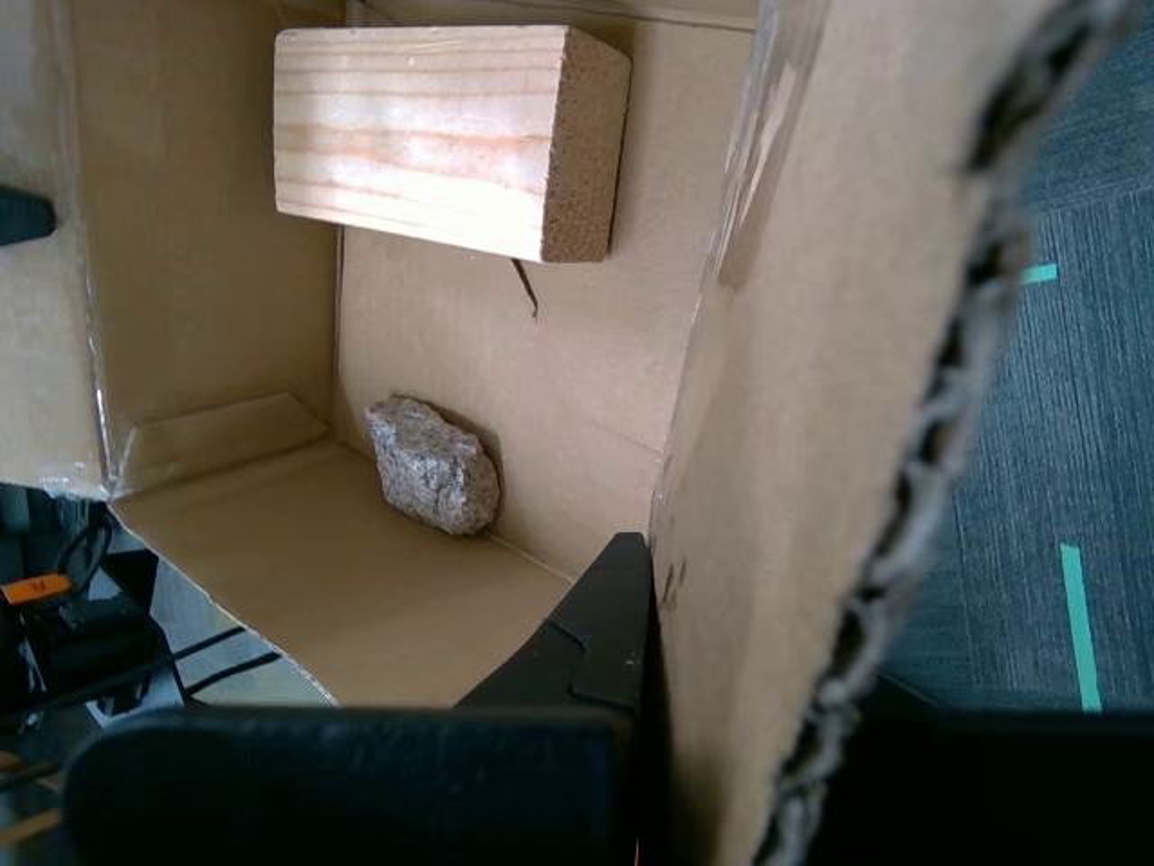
the rock_width: 43 mm
distance from camera to the wooden block @ (x=466, y=136): 198 mm
length (the rock): 64 mm
Euclidean the rock @ (x=439, y=477)–the wooden block @ (x=466, y=136): 129 mm
depth reading for the rock: 276 mm
